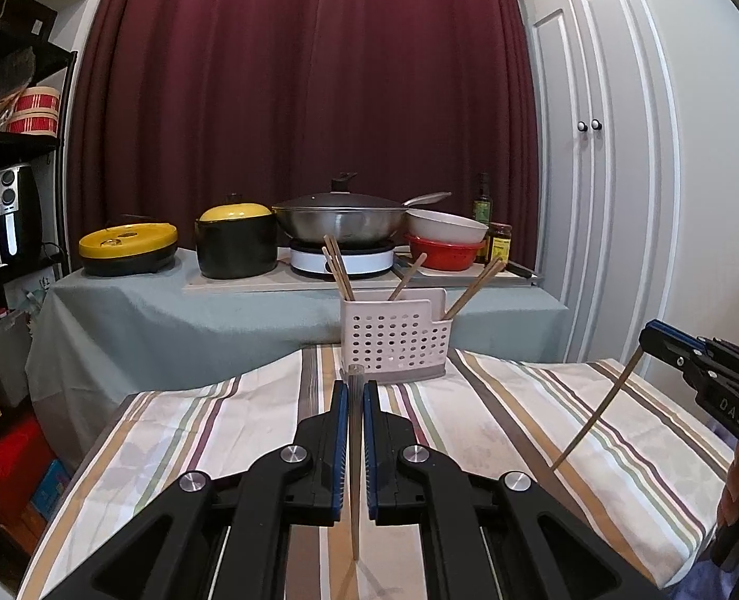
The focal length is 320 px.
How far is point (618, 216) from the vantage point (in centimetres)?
73.3

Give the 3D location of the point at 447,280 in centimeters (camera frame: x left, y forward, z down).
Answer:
(-18.7, 76.4, -4.7)

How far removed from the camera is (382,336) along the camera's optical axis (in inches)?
20.29

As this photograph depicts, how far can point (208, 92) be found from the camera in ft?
2.916

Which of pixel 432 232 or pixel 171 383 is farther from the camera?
pixel 432 232

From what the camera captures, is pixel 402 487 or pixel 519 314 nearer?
pixel 402 487

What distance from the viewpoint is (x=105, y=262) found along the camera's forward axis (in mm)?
577

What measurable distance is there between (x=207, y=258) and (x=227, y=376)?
11.32 inches

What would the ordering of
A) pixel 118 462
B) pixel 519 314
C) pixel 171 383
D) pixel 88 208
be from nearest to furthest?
pixel 118 462, pixel 171 383, pixel 519 314, pixel 88 208

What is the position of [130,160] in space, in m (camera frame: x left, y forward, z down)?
(0.872, 0.875, -0.530)

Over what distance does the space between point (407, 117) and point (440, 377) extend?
929 millimetres

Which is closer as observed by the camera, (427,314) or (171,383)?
(427,314)

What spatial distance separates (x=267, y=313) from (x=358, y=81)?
0.868 metres

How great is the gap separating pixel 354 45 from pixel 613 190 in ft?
3.235

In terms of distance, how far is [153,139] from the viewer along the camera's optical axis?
876mm

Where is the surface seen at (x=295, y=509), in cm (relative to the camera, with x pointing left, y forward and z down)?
(1.6, 5.9, 4.6)

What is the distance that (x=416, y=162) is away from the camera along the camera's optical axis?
1.107m

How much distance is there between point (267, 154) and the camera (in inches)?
40.07

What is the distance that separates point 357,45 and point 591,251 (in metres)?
1.065

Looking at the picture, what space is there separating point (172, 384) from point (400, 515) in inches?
28.77

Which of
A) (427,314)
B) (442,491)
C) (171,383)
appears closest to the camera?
(442,491)

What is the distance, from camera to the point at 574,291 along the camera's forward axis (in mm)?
961

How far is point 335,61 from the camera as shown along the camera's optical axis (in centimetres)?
90.5
